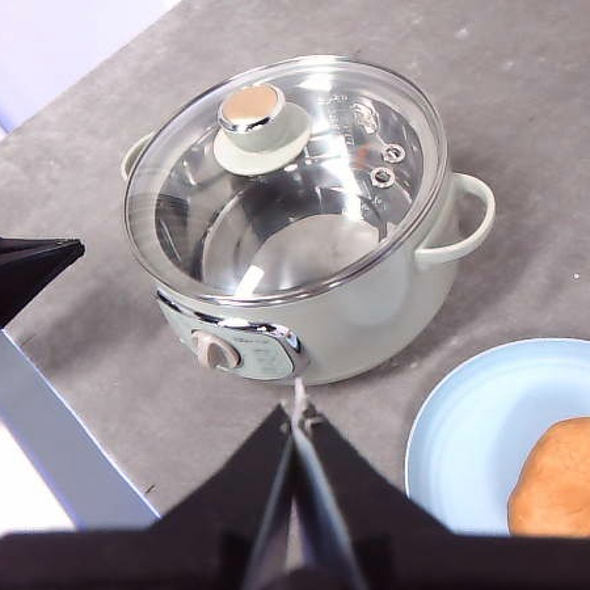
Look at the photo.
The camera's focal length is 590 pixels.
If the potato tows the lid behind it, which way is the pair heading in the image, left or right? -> right
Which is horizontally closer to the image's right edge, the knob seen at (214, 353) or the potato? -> the potato
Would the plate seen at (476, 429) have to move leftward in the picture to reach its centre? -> yes
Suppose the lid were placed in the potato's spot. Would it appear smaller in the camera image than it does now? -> no
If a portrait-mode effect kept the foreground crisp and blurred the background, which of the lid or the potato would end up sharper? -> the potato
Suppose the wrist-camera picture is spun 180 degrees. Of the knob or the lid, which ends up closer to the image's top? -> the knob
